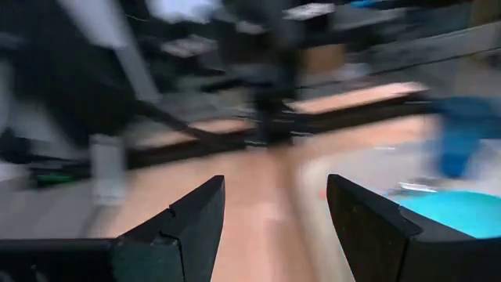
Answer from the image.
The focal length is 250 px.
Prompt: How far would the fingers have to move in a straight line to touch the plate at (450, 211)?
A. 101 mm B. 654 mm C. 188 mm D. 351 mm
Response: D. 351 mm

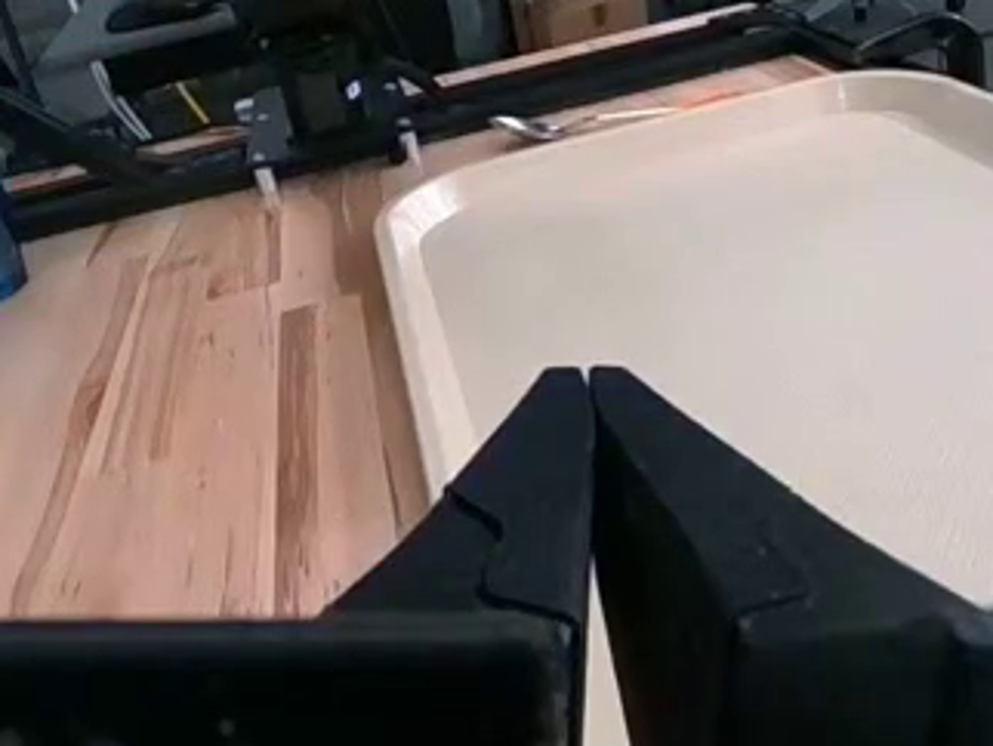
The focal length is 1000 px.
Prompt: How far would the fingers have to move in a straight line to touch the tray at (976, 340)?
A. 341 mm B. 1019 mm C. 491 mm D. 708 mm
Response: A. 341 mm

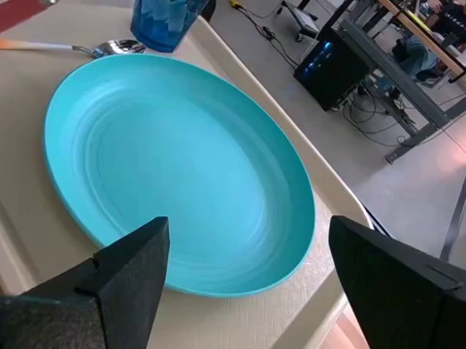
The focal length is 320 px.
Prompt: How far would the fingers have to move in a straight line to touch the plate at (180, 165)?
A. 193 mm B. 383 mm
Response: A. 193 mm

